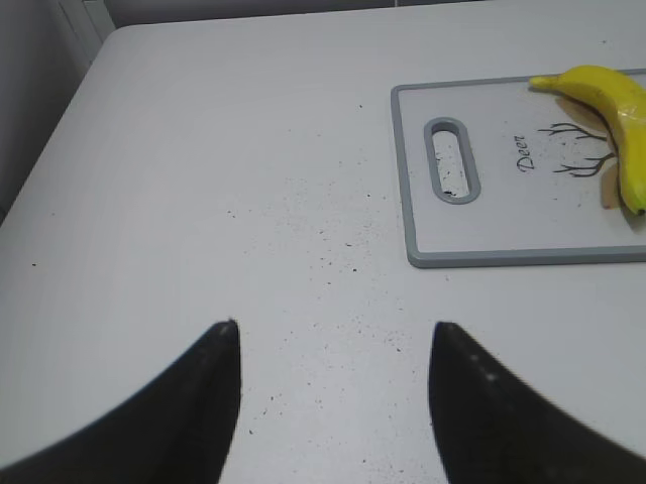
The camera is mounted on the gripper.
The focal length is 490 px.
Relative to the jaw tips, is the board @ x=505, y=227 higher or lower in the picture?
higher
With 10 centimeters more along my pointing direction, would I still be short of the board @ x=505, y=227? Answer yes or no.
yes
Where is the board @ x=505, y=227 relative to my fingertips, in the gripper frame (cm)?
13.9 centimeters right; 6.7 centimeters down; 27.3 centimeters forward
